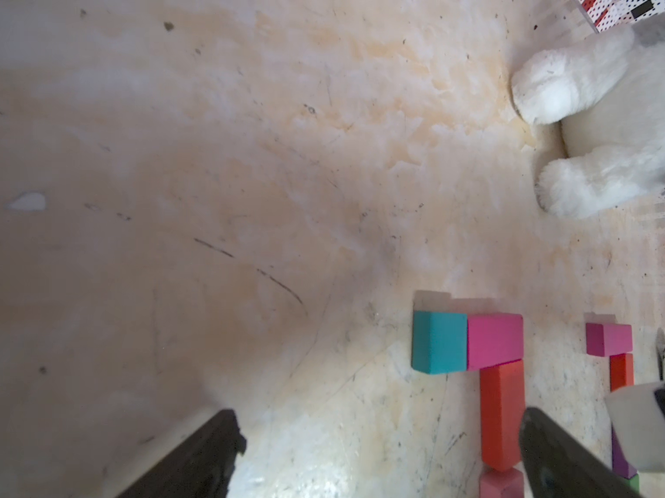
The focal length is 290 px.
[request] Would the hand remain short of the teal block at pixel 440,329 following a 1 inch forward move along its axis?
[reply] yep
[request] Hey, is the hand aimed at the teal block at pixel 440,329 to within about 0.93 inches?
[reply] nope
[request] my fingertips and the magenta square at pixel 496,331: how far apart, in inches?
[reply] 4.6 inches
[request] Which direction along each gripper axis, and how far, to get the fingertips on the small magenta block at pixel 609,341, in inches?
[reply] right: 9.3 inches, down: 4.5 inches and forward: 6.5 inches
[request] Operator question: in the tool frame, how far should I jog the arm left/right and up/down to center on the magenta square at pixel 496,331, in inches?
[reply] right: 3.0 inches and down: 1.3 inches
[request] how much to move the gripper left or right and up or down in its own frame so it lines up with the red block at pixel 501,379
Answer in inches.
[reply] right: 3.1 inches and down: 2.3 inches
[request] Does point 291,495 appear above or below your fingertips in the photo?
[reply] below
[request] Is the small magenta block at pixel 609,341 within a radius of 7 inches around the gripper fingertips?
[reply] nope
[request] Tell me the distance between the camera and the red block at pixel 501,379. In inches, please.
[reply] 7.3 inches
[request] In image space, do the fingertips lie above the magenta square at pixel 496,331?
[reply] nope
